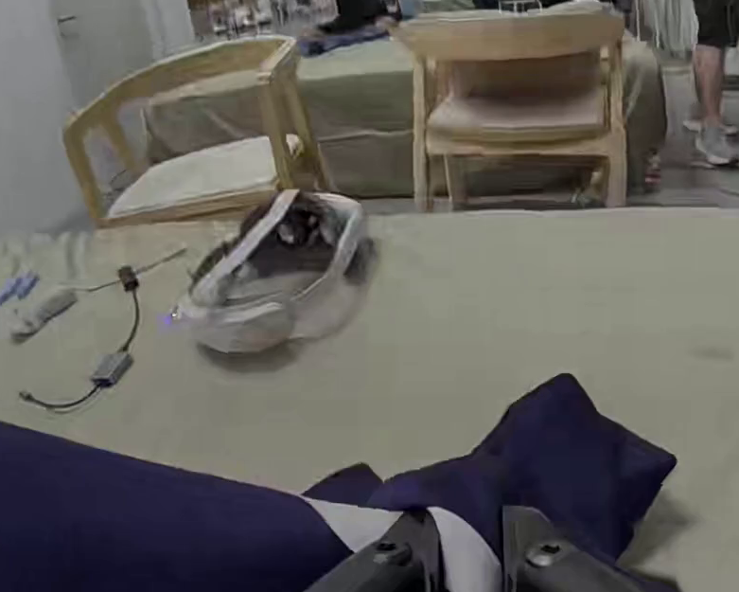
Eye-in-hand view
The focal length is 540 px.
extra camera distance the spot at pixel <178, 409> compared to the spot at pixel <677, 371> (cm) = 10.2
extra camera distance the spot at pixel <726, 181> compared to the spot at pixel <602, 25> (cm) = 74.4
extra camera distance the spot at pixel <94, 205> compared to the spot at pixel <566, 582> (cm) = 114.6
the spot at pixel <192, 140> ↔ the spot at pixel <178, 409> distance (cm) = 174.5
